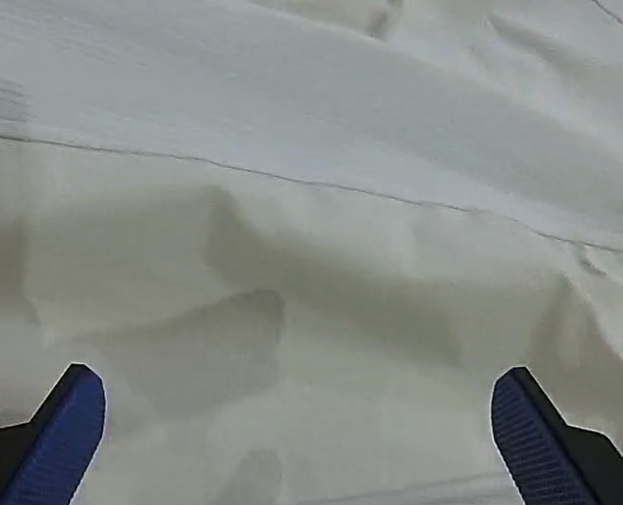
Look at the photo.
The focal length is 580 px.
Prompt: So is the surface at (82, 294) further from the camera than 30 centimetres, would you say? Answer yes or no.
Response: no

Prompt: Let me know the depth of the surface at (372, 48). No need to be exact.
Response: 21 centimetres

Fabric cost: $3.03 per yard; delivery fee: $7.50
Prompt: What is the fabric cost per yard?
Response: The fabric cost is $3.03 per yard.

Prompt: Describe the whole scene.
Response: A pale, creased sheet of what looks like cloth fills the view, with soft shadows across it and a thin dark line running from side to side. Two blue and black gripper fingers reach in from the lower left and lower right corners, with nothing held between them.

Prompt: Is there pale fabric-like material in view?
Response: Yes, pale, wrinkled material that looks like fabric fills most of the view.

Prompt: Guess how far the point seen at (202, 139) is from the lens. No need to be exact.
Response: 19 centimetres

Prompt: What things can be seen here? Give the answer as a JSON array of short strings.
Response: ["pale wrinkled fabric-like material", "left gripper finger", "right gripper finger"]

